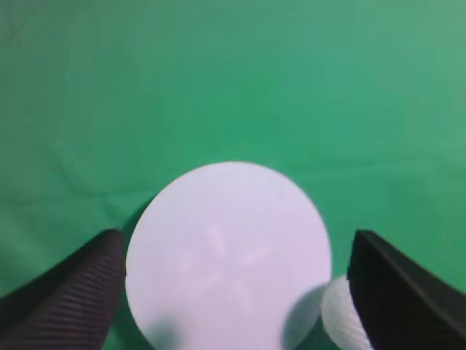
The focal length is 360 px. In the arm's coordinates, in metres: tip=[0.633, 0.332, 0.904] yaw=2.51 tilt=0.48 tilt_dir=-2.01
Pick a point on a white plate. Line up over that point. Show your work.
White plate: pixel (227, 255)
Going straight down, the gripper lands at: (252, 232)
Error right in the picture: about -0.014 m
Error up in the picture: about -0.013 m
Picture right, in the arm's axes = (cos(yaw), sin(yaw)) = (cos(2.51), sin(2.51)) = (-0.807, 0.590)
Picture up, in the arm's axes = (-sin(yaw), cos(yaw)) = (-0.590, -0.807)
Move = error right * picture right + error up * picture up = -0.014 * (-0.807, 0.590) + (-0.013) * (-0.590, -0.807) = (0.019, 0.002) m
Goal = tip + move = (0.633, 0.332) + (0.019, 0.002) = (0.652, 0.334) m
Length of the move = sqrt(0.019^2 + 0.002^2) = 0.019 m
Already lined up (within 0.02 m)? 0.019 < 0.02, so yes
